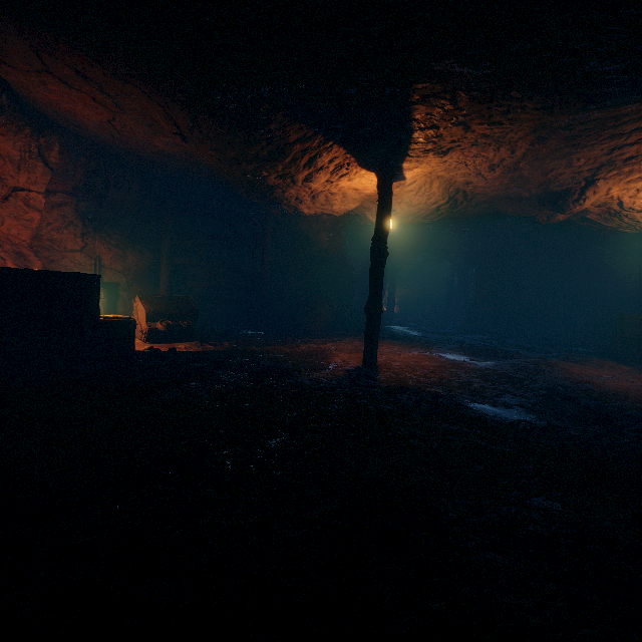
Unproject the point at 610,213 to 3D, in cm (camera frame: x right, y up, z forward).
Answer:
(906, 338, 1005)

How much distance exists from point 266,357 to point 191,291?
718 cm

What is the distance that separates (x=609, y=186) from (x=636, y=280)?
8873 mm

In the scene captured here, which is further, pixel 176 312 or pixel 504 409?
pixel 176 312

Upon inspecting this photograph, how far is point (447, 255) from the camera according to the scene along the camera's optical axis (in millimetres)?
19406

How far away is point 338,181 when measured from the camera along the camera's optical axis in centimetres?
877

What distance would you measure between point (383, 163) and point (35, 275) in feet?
24.1

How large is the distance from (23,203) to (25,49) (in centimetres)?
460

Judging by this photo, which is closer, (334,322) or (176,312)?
(176,312)

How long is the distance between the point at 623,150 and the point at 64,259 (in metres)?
15.0

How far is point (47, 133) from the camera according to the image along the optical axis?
746 cm

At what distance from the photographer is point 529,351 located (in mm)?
12492

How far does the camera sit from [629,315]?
11438mm

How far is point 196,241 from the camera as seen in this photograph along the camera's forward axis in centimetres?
1166

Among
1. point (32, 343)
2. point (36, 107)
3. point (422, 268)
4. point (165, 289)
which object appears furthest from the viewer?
point (422, 268)

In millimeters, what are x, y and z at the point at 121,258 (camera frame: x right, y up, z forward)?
(-6746, 2124, 10875)

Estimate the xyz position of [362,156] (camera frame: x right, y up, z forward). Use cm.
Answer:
(97, 380, 745)

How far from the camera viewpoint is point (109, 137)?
8.12m

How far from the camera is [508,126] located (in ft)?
20.0

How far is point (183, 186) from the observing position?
11.2 m

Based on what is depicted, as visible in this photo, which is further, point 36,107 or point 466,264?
point 466,264

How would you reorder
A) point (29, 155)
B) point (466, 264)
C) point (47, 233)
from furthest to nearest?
point (466, 264) → point (47, 233) → point (29, 155)

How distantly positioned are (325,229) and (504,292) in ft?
33.0
